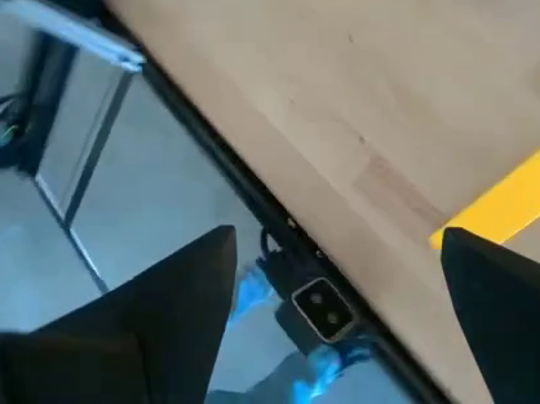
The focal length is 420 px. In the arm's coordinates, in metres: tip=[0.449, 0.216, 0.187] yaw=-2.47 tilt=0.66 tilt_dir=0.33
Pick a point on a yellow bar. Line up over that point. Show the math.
Yellow bar: pixel (508, 202)
Going straight down, the gripper lands at: (501, 161)
Error right in the image ≈ 0.008 m
Error up in the image ≈ -0.023 m
Image right, in the arm's axes = (cos(yaw), sin(yaw)) = (cos(-2.47), sin(-2.47)) = (-0.783, -0.622)
Image up, in the arm's axes = (-sin(yaw), cos(yaw)) = (0.622, -0.783)
Move = error right × image right + error up × image up = 0.008 × (-0.783, -0.622) + (-0.023) × (0.622, -0.783) = (-0.021, 0.013) m
Target = tip + move = (0.449, 0.216) + (-0.021, 0.013) = (0.428, 0.229) m
Length of the move = √((-0.021)² + 0.013²) = 0.025 m
Lined up before the move (within 0.02 m)? 0.025 ≥ 0.02, so no
